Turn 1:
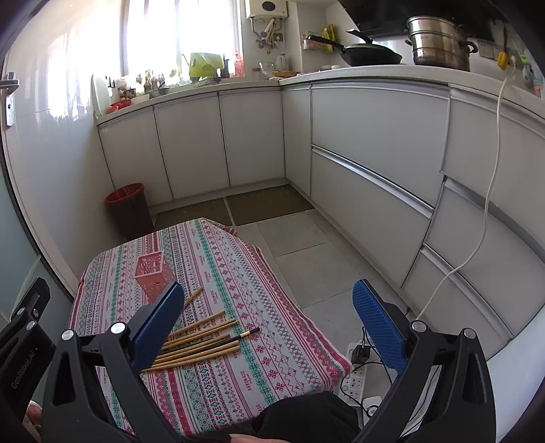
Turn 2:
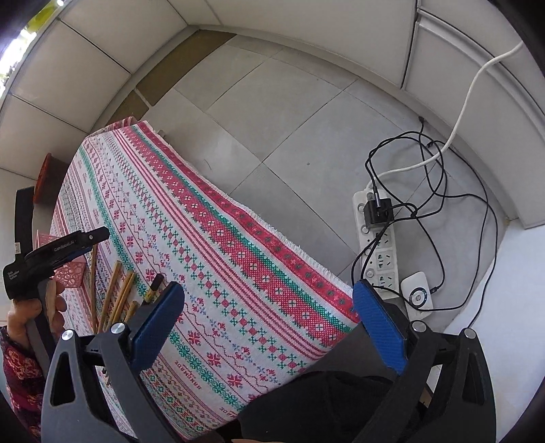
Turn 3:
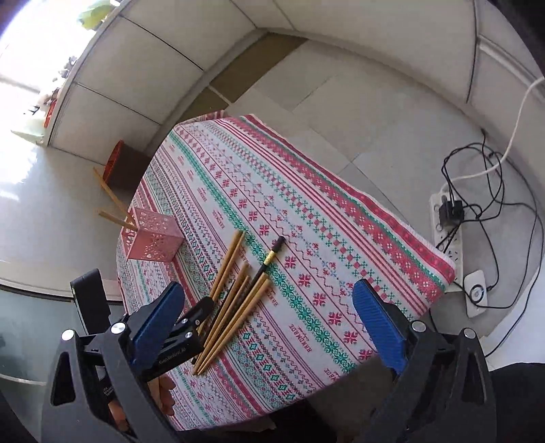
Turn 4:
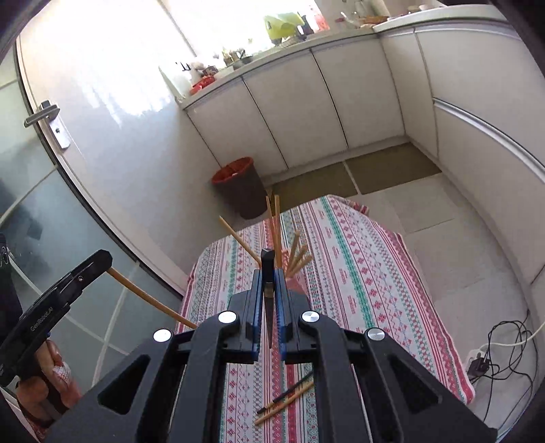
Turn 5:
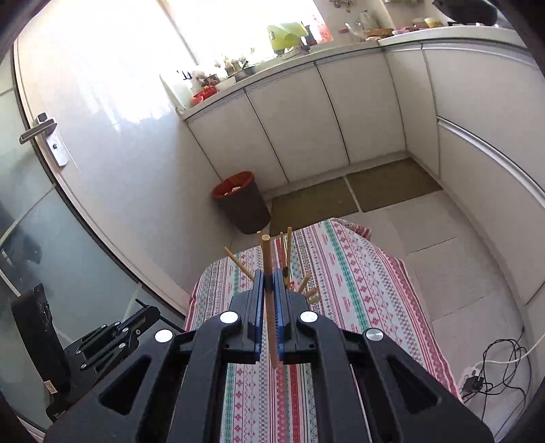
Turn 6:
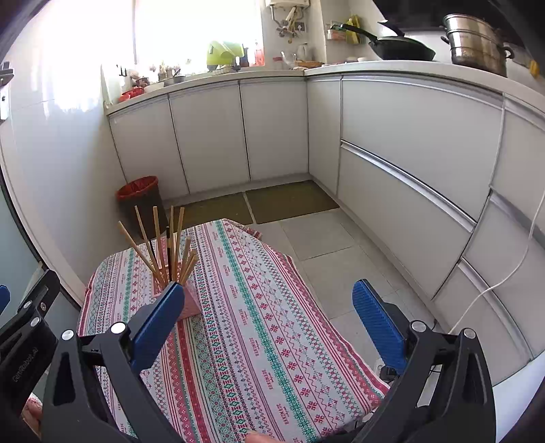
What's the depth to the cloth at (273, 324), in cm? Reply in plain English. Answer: That's 38 cm.
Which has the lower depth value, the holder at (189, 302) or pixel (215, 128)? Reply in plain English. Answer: I'd say the holder at (189, 302).
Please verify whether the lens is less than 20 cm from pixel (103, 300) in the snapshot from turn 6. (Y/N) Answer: N
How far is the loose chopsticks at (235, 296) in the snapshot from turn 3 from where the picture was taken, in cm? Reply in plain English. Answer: Looks like 28 cm.
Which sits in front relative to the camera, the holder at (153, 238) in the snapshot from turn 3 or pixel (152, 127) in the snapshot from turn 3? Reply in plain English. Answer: Pretty sure it's the holder at (153, 238) in the snapshot from turn 3.
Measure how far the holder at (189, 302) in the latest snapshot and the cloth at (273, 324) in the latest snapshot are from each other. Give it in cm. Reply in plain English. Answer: Approximately 17 cm.
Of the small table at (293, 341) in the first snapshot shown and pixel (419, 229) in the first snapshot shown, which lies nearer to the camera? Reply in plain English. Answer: The small table at (293, 341) in the first snapshot shown is in front.
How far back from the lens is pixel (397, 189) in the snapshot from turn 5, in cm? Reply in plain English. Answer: 97 cm or so.
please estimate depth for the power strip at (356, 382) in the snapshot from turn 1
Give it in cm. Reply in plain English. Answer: About 43 cm from the camera.
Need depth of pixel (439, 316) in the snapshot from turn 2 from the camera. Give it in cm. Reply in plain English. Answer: Around 30 cm.
